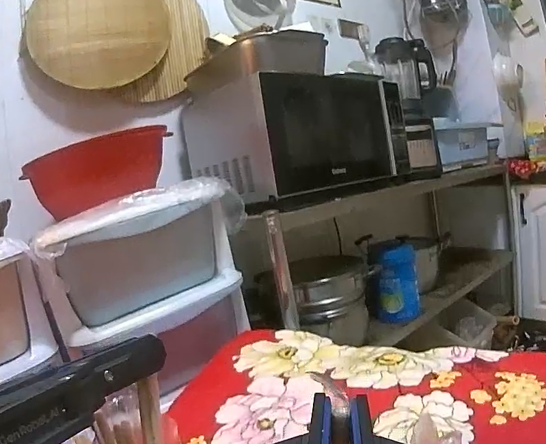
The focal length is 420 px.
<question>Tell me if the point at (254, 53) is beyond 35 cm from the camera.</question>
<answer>Yes</answer>
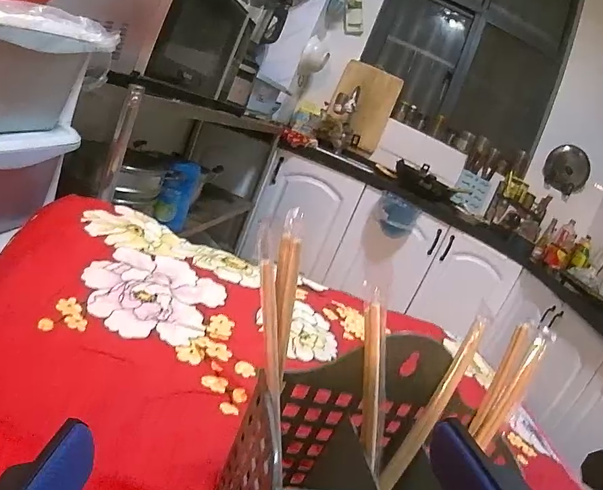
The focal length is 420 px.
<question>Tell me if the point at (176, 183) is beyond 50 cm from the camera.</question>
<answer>Yes</answer>
